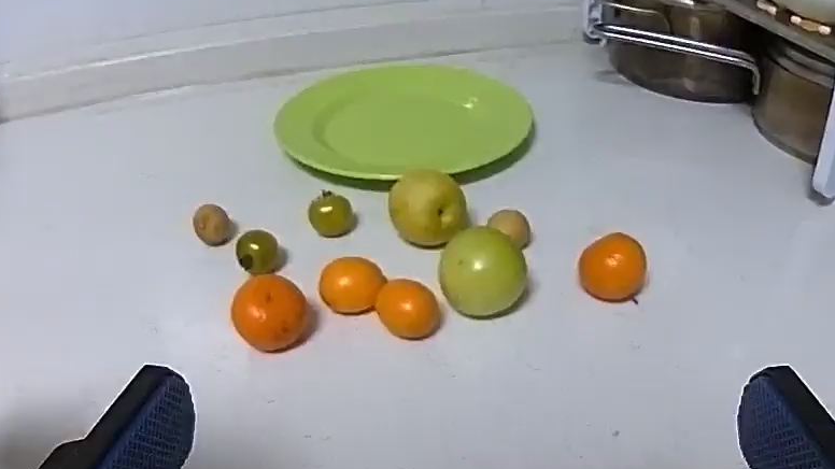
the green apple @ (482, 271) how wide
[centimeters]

Approximately 5 centimeters.

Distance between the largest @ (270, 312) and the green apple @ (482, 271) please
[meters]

Approximately 0.12 meters.

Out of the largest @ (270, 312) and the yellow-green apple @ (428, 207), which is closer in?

The largest.

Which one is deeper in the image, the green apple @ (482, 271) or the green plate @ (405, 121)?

The green plate.

